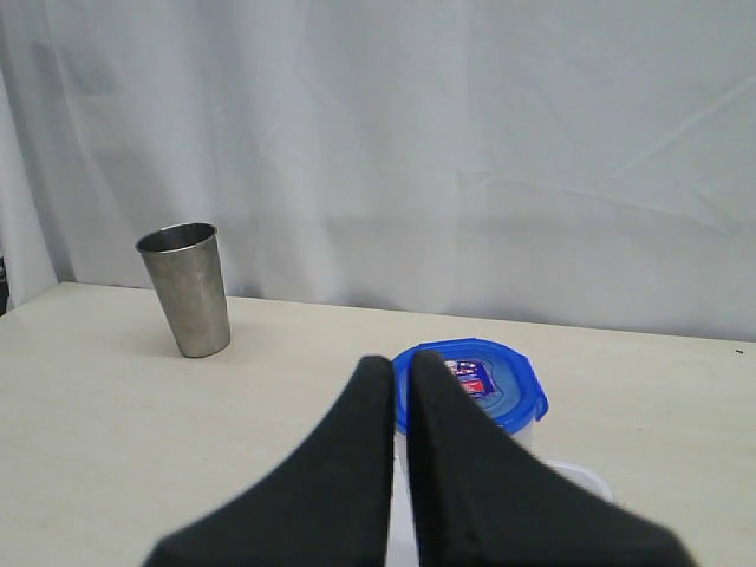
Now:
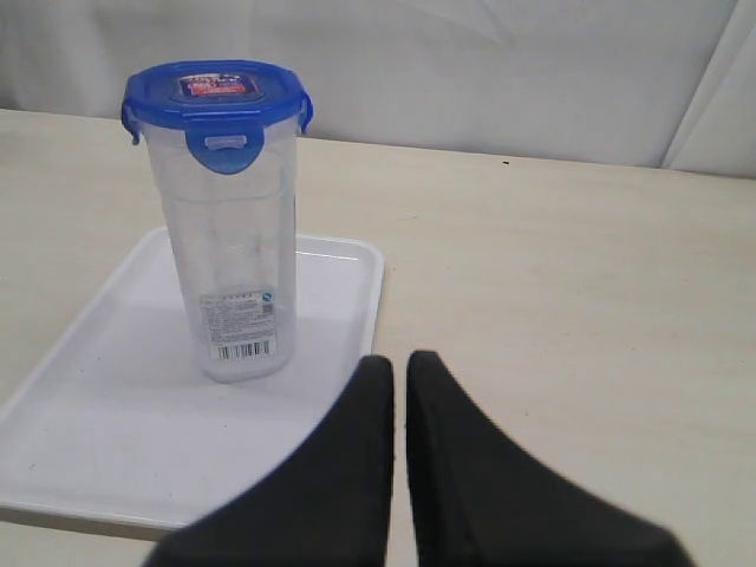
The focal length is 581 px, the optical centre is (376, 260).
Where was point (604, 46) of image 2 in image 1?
out of view
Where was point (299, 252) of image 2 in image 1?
hidden
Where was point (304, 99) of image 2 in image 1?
[539, 397]
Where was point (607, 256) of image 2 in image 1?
out of view
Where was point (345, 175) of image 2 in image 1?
[556, 369]
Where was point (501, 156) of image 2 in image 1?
[733, 342]
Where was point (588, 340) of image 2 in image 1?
out of view
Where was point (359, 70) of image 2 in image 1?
[565, 259]
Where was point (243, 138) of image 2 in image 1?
hidden
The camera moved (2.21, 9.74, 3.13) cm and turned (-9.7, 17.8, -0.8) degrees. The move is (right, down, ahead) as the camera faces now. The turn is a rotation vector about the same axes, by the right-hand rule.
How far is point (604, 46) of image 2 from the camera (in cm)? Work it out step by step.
In image 1: out of view, so can't triangulate
Depth ≈ 60.9 cm
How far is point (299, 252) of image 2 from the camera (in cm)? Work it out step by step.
In image 1: hidden, so can't triangulate
Depth ≈ 48.8 cm
